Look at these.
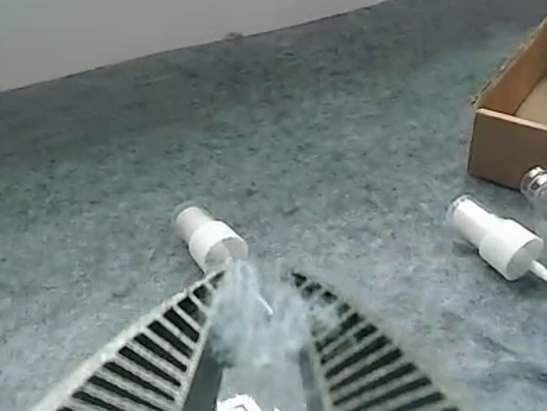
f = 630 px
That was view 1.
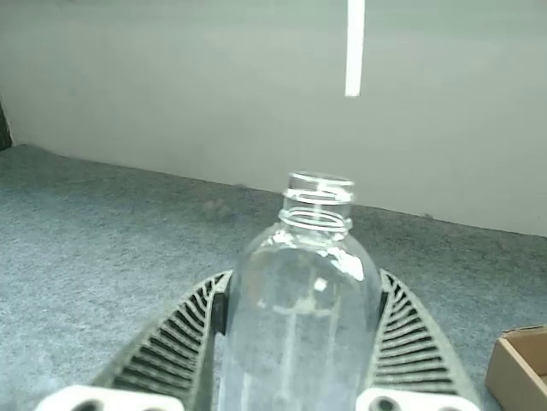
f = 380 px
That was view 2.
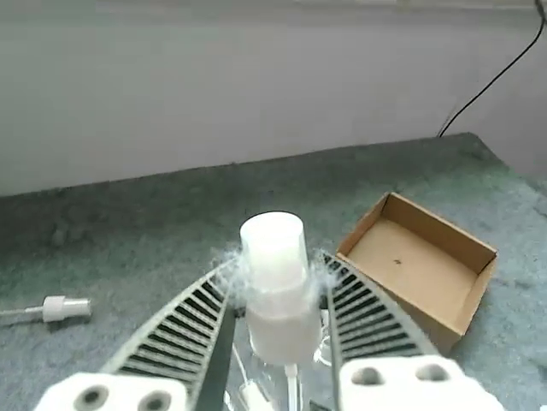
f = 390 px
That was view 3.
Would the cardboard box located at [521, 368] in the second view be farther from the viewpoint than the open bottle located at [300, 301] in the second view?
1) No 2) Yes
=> 2
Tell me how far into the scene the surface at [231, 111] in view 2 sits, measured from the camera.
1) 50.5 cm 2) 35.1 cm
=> 1
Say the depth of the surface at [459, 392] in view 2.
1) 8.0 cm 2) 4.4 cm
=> 1
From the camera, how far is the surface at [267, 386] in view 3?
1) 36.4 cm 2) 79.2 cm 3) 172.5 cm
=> 1
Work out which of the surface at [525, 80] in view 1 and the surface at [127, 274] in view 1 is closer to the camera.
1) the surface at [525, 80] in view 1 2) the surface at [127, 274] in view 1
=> 2
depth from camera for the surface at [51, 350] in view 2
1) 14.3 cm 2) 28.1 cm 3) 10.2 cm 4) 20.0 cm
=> 2
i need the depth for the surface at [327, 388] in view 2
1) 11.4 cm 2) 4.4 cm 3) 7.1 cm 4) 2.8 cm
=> 1
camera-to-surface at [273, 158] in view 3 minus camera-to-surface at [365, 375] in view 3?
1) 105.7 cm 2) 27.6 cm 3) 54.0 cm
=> 3
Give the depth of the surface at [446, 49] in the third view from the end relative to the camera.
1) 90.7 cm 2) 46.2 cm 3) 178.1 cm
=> 2
